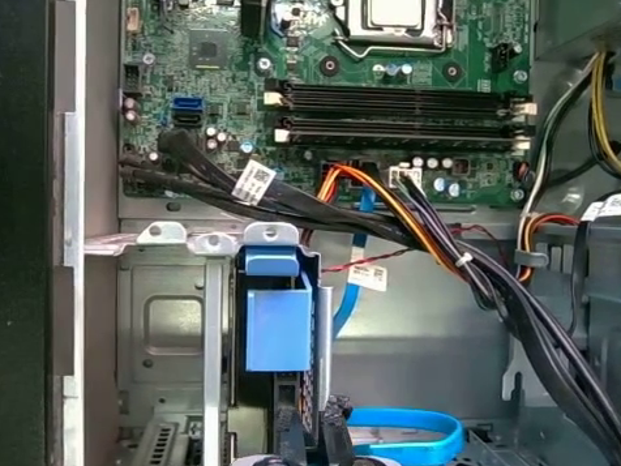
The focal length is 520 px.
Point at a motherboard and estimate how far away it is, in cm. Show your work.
Pixel: (309, 39)
Endpoints: (123, 58), (529, 58)
Size in the image = 529 − 123 = 406 px
Real size ≈ 24.4 cm
Depth = focal length × real size ÷ size in the image = 520 × 24.4 ÷ 406 = 31.3 cm
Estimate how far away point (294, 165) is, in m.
0.30
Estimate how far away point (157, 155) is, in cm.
28.7
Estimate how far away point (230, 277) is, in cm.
16.9
